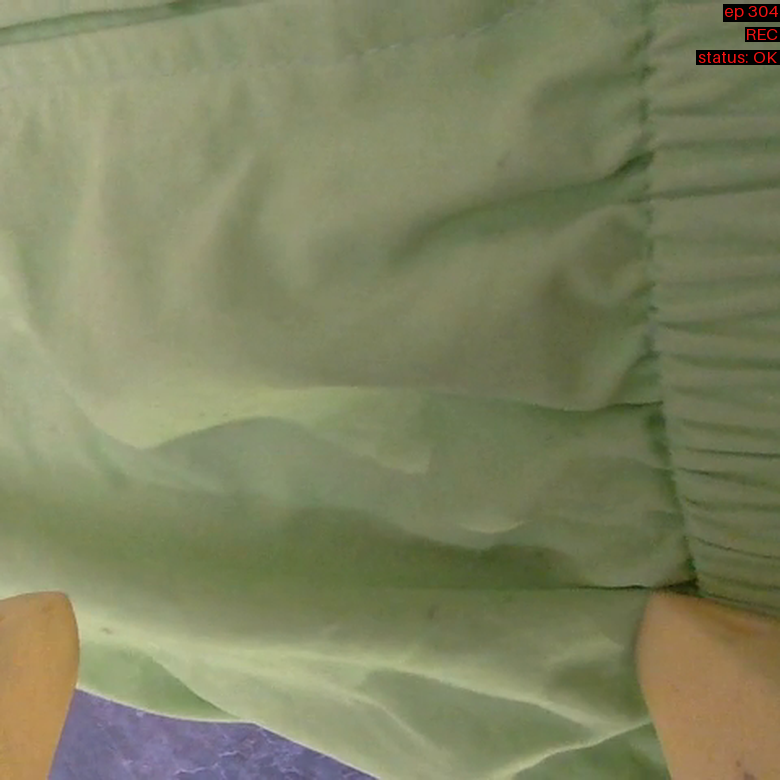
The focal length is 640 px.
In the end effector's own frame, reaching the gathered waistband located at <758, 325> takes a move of 4.7 cm to the right, 4.6 cm up and 0.1 cm forward.
